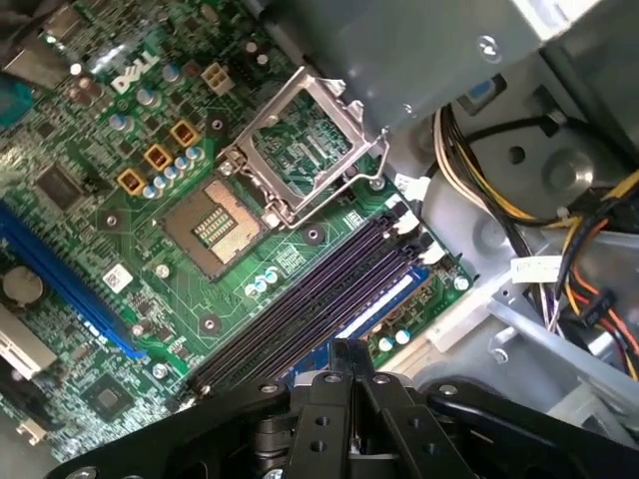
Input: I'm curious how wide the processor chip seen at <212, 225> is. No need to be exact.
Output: 4 centimetres.
